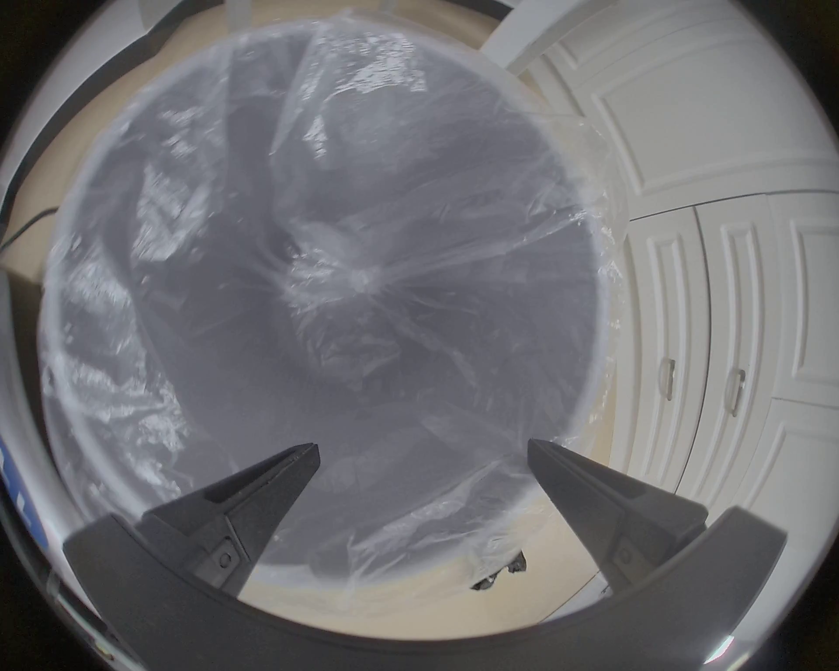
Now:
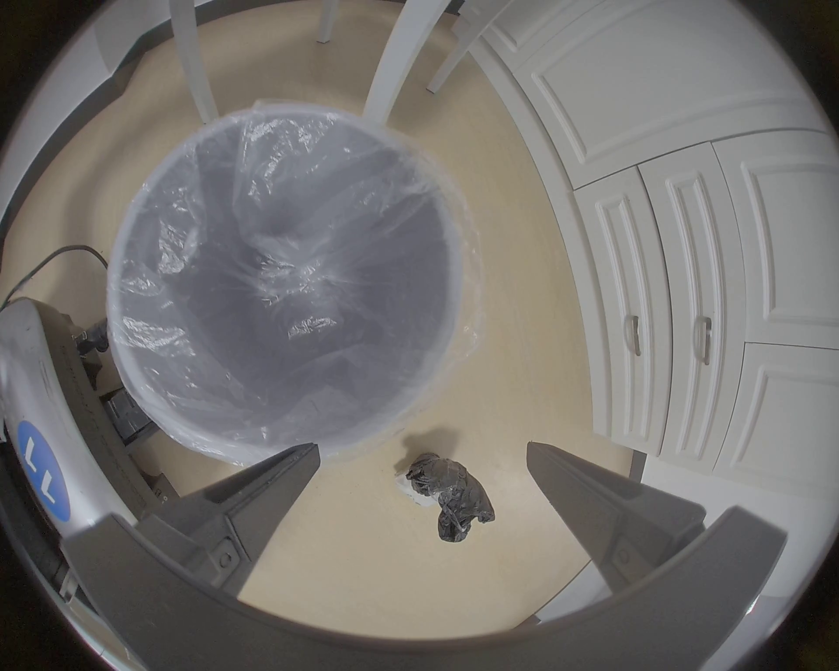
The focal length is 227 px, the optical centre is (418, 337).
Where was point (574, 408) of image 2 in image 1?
[596, 447]
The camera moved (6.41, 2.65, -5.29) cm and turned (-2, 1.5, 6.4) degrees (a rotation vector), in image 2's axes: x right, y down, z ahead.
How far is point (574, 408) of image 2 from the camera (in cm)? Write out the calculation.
Same point in image 1: (596, 447)
Lens distortion: too large to triangulate
Estimated depth ~ 60.6 cm
